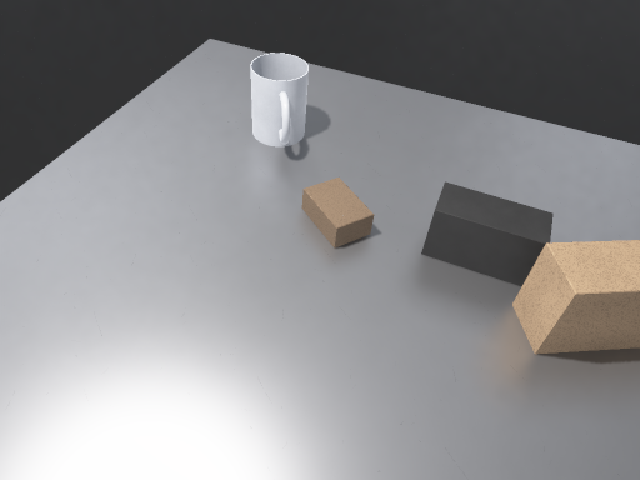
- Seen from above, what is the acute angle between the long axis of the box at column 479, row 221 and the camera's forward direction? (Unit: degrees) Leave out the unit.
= 73
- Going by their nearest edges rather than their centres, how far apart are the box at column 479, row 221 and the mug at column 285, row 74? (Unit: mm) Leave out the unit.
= 199
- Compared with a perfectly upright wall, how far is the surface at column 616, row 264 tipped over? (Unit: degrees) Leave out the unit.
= 90
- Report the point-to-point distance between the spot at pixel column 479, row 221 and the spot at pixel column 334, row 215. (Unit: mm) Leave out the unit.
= 150
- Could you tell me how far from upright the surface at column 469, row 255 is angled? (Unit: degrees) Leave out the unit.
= 0
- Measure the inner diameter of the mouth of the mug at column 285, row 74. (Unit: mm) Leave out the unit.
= 71
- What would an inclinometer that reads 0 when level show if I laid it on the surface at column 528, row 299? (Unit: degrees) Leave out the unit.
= 90
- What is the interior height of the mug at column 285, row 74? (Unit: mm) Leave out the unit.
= 90
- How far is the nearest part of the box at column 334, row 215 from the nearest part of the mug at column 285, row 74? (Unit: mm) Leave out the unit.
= 83
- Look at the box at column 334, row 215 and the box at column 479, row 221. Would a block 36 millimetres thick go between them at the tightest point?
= Yes
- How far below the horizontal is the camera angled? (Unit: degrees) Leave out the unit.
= 45
